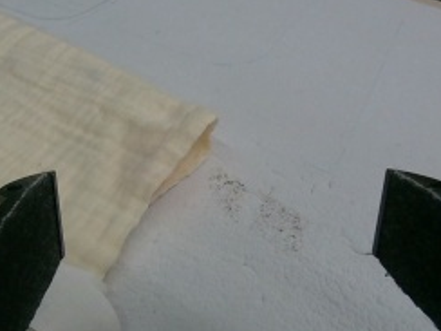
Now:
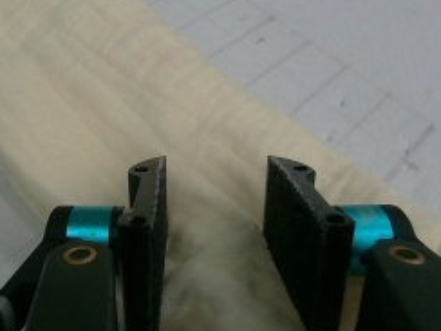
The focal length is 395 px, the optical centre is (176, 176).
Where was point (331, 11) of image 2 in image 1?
[127, 64]
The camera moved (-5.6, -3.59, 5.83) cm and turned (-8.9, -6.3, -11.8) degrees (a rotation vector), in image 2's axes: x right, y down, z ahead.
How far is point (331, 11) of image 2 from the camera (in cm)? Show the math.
Match in image 1: (127, 64)
Lens distortion: small
Without the rotation = (127, 64) rotated by (8.9, 6.3, 11.8) degrees = (201, -9)
Parallax in x = 201 - 331 = -130 px
Pixels from centre = 201 - 176 = 25 px
Depth = (focal length * move right - pixels from centre * move ahead) / parallax = (395 * (-5.6) - 25 * 5.83) / (-130) = (-2212 - 145.75) / (-130) = -2357.75 / (-130) = 18.1 cm
